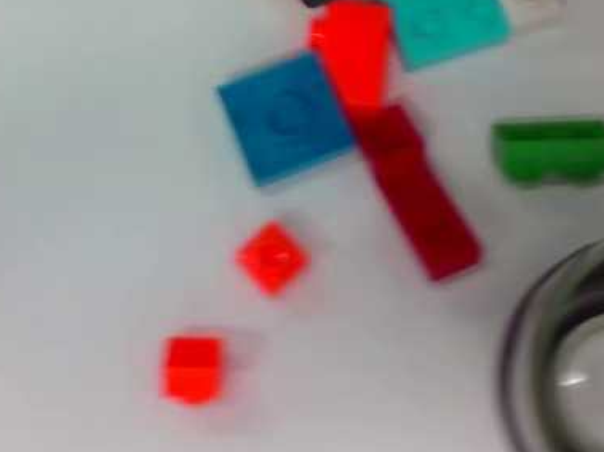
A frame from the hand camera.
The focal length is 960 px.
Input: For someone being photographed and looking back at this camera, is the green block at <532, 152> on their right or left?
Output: left
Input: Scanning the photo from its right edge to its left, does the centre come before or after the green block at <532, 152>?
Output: after
